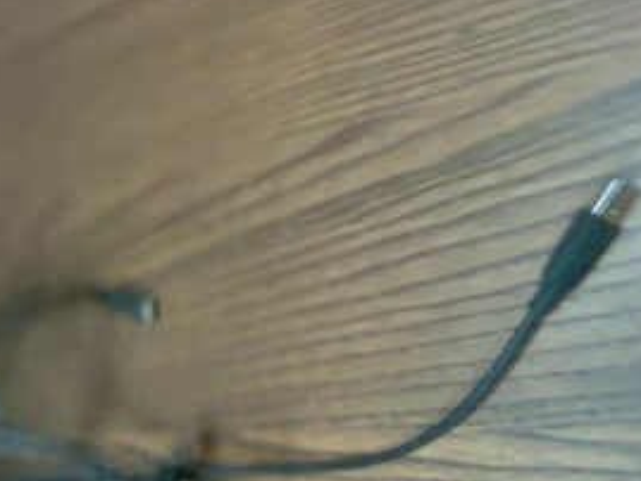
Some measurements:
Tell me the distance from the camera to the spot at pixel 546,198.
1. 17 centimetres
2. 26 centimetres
2.
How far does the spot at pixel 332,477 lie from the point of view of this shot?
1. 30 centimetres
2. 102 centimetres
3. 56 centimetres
1.
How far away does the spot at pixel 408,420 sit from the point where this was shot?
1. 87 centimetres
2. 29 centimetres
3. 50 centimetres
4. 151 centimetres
2.
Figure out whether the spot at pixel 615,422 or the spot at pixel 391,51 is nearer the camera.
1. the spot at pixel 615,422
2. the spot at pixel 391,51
1.
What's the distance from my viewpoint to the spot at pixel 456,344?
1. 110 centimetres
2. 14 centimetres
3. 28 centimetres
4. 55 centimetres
3.
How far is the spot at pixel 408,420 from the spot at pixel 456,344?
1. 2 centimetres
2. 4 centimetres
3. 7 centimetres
2.
